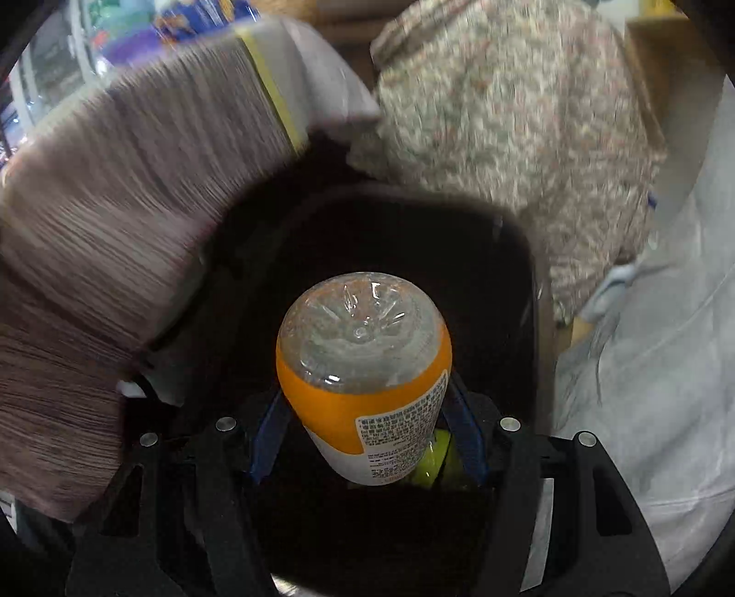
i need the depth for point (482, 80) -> 31.9 centimetres or so.
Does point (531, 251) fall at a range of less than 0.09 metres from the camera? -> nope
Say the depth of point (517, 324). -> It's 17.7 centimetres away.
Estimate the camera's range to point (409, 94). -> About 39.8 centimetres from the camera.
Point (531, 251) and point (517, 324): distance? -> approx 5.4 centimetres
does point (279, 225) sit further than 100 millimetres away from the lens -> yep
